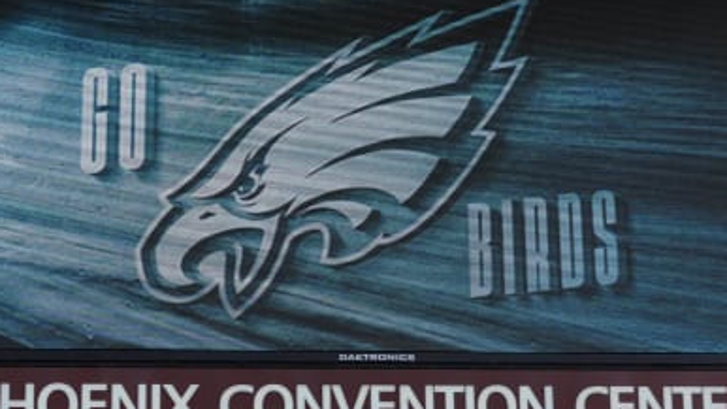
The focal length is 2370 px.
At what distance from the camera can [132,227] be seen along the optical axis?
1458cm

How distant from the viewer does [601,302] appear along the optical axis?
1470 centimetres

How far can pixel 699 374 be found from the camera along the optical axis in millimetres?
14570

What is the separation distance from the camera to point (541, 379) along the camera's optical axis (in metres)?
14.5

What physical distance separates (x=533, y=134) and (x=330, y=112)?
130cm

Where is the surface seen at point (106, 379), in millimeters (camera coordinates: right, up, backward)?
(-1537, -1047, -14184)

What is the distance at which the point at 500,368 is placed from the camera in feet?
47.4

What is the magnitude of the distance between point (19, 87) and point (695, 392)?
4.59m

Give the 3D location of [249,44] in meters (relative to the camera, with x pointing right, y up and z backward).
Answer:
(-0.72, 1.01, -14.97)

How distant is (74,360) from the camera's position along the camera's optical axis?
14.2 m

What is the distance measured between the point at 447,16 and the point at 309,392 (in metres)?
2.63

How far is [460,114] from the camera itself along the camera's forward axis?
1500 centimetres

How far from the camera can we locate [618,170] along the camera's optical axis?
590 inches

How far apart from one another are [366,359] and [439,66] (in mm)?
1996

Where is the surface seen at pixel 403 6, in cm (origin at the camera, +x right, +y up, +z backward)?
(26, 127, -1515)

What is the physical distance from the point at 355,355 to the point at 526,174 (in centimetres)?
163

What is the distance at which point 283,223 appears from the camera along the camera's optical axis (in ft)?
48.2

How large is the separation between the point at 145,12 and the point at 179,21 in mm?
223
